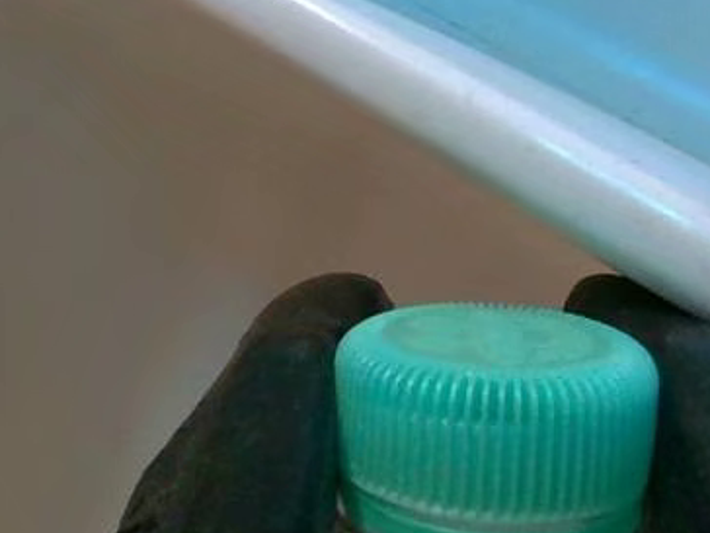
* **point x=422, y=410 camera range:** 64 mm.
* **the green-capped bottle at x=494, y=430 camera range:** 62 mm.
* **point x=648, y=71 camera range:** 135 mm.
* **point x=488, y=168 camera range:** 73 mm.
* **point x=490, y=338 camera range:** 70 mm.
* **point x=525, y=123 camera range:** 70 mm.
